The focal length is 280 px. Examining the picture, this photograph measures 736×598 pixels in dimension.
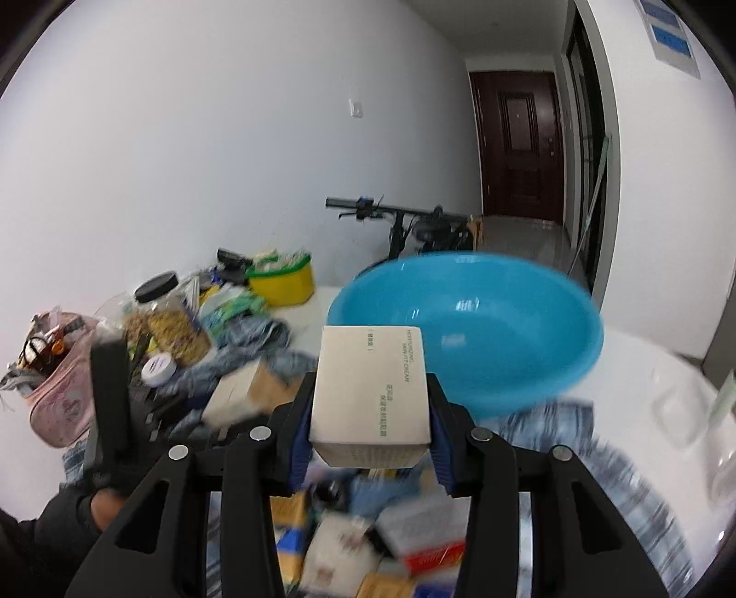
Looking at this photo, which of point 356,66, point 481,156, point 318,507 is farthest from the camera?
point 481,156

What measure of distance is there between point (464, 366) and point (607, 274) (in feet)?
4.52

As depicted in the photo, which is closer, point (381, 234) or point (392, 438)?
point (392, 438)

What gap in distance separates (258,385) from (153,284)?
357 mm

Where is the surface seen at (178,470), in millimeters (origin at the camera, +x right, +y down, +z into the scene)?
(-50, 43, 53)

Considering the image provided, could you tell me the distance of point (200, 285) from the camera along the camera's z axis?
0.62 metres

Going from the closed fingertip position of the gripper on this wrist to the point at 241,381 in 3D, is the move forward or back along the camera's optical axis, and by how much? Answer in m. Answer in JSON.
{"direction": "forward", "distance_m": 0.098}

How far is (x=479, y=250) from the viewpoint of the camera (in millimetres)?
2714

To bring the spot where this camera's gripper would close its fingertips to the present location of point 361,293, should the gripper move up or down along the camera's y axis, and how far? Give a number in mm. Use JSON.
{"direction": "up", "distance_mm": 56}

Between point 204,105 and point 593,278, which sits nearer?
point 204,105

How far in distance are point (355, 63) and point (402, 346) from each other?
156.9 centimetres

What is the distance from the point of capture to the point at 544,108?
2.44 meters

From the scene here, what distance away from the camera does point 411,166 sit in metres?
1.72

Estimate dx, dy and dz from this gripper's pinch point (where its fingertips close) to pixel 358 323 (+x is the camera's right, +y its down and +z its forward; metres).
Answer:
(-0.013, -0.014, 0.249)

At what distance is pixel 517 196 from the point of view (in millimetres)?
3349

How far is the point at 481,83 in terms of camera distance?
2.72m

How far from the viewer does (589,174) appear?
71.74 inches

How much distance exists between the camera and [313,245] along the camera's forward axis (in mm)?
1120

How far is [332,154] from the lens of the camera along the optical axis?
1.10 meters

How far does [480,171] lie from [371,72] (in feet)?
9.35

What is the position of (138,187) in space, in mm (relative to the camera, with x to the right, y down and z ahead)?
(-585, -305, 497)

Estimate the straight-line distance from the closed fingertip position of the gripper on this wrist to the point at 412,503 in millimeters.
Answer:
89

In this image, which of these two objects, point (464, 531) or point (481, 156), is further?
point (481, 156)

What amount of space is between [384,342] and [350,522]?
178 mm

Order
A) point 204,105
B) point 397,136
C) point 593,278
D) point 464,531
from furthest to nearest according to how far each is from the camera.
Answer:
point 593,278, point 397,136, point 204,105, point 464,531

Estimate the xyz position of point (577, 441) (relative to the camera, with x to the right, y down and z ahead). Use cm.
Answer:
(23.1, 14.8, 22.0)

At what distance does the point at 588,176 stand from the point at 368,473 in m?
3.04
